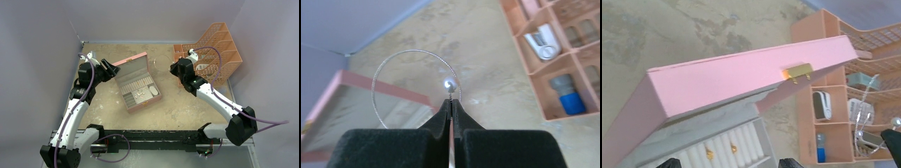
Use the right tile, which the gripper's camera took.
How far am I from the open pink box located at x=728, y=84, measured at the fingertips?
1.9 inches
